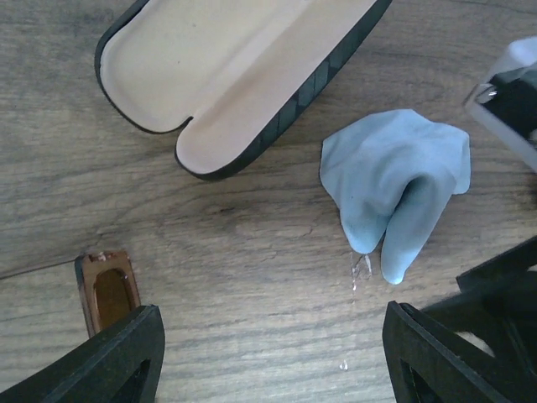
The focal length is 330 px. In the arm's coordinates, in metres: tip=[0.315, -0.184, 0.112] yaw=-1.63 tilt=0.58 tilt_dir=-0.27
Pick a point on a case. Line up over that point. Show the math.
Case: pixel (226, 71)
Spot straight below the gripper: (250, 284)
Error right in the picture ≈ -0.015 m
Error up in the picture ≈ 0.129 m
Picture right, in the arm's axes = (cos(yaw), sin(yaw)) = (cos(-1.63), sin(-1.63)) = (-0.059, -0.998)
Picture up, in the arm's axes = (-sin(yaw), cos(yaw)) = (0.998, -0.059)
Move = error right * picture right + error up * picture up = -0.015 * (-0.059, -0.998) + 0.129 * (0.998, -0.059) = (0.130, 0.007) m
New position = tip + move = (0.315, -0.184) + (0.130, 0.007) = (0.445, -0.177) m
Length of the move = sqrt(0.130^2 + 0.007^2) = 0.130 m
Lined up before moving (within 0.02 m)? 0.130 >= 0.02, so no
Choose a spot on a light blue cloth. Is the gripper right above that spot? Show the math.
Light blue cloth: pixel (394, 167)
Spot straight below the gripper: (250, 284)
Error right in the picture ≈ 0.072 m
Error up in the picture ≈ 0.062 m
Picture right, in the arm's axes = (cos(yaw), sin(yaw)) = (cos(-1.63), sin(-1.63)) = (-0.059, -0.998)
Picture up, in the arm's axes = (-sin(yaw), cos(yaw)) = (0.998, -0.059)
Move = error right * picture right + error up * picture up = 0.072 * (-0.059, -0.998) + 0.062 * (0.998, -0.059) = (0.058, -0.076) m
New position = tip + move = (0.315, -0.184) + (0.058, -0.076) = (0.373, -0.260) m
Length of the move = sqrt(0.058^2 + (-0.076)^2) = 0.096 m
Lined up (within 0.02 m)? 0.096 >= 0.02, so no
